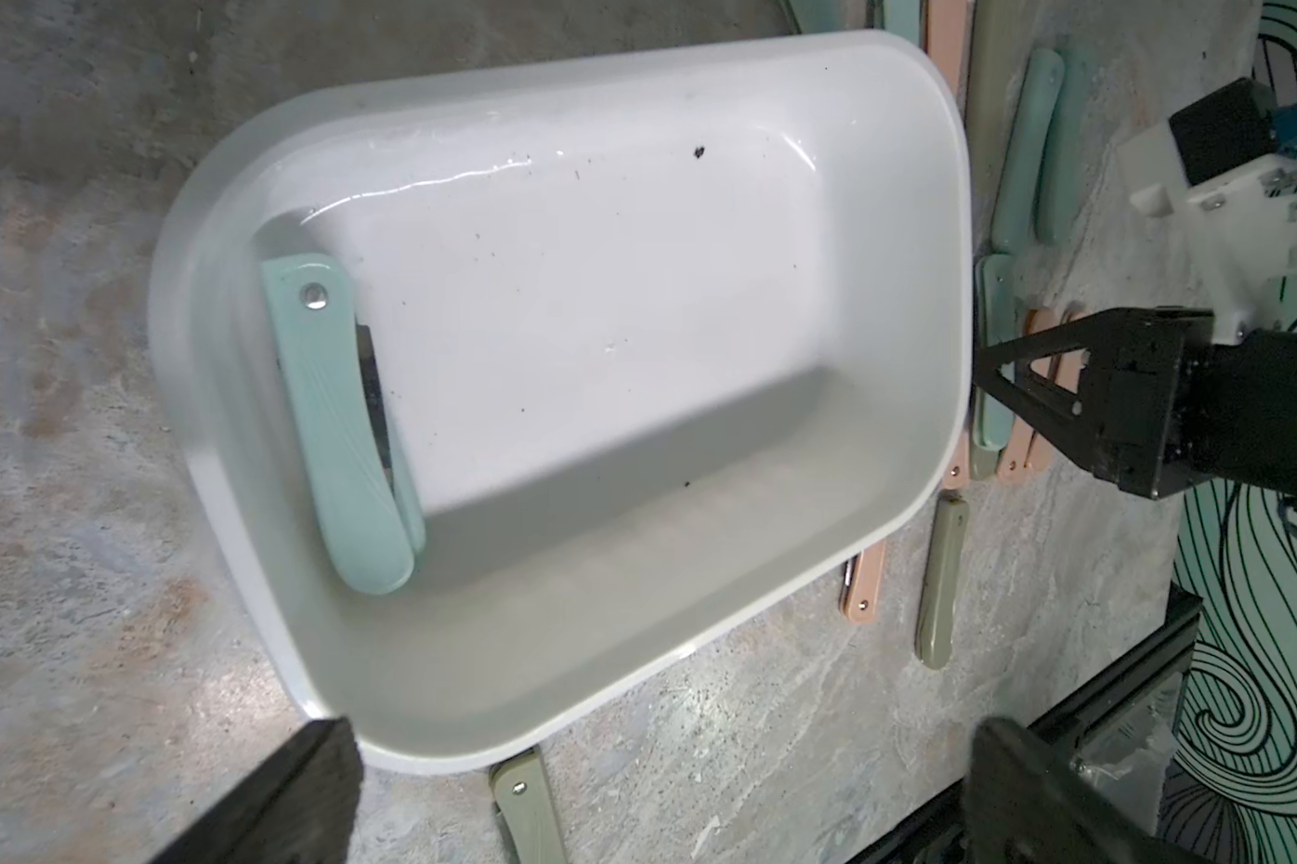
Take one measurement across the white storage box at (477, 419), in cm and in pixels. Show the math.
Physical size ≈ 24.4 cm
Edges: (185, 452), (968, 365)
Size in the image = sqrt((968 - 185)^2 + (452 - 365)^2) = 788 px
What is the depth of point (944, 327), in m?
0.238
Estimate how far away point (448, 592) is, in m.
0.219
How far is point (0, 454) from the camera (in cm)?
16.0
